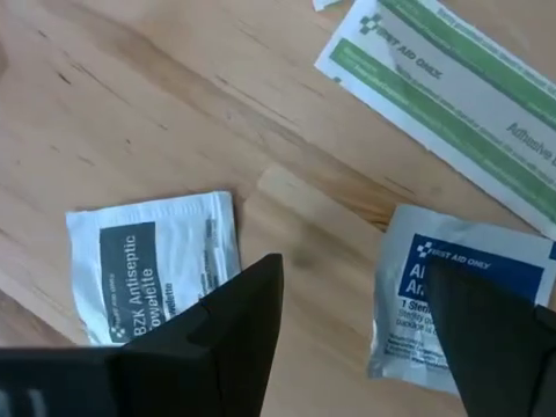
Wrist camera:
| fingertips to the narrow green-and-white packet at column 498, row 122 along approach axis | 9 mm |
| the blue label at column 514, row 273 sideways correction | right 41 mm |
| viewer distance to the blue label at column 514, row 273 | 103 mm |
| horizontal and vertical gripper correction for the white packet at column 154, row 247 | left 65 mm, up 5 mm |
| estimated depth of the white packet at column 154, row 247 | 116 mm |
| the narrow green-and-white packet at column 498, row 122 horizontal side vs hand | right |
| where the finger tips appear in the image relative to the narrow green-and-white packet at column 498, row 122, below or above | below |
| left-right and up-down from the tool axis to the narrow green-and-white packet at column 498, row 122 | right 36 mm, up 43 mm |
